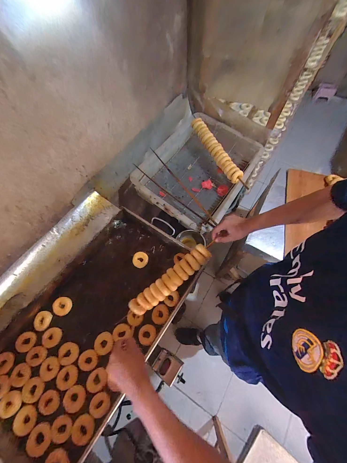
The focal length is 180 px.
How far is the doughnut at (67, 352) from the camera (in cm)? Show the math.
Opposite edges: (68, 342), (68, 365)
True size: about 8.7 cm
Apparent size = 365 - 342 = 23 px
Distance from the camera = focal length * true size / apparent size = 180 * 8.7 / 23 = 68.1 cm
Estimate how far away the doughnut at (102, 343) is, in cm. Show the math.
Opposite edges: (103, 331), (103, 355)
True size: about 8.9 cm
Apparent size = 355 - 331 = 24 px
Distance from the camera = focal length * true size / apparent size = 180 * 8.9 / 24 = 66.8 cm
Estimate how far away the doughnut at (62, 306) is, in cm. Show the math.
Opposite edges: (51, 306), (72, 306)
True size: about 8.5 cm
Apparent size = 72 - 51 = 21 px
Distance from the camera = focal length * true size / apparent size = 180 * 8.5 / 21 = 72.9 cm
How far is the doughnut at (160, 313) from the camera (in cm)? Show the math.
Opposite edges: (160, 304), (160, 325)
True size: about 8.5 cm
Apparent size = 325 - 304 = 21 px
Distance from the camera = focal length * true size / apparent size = 180 * 8.5 / 21 = 72.9 cm
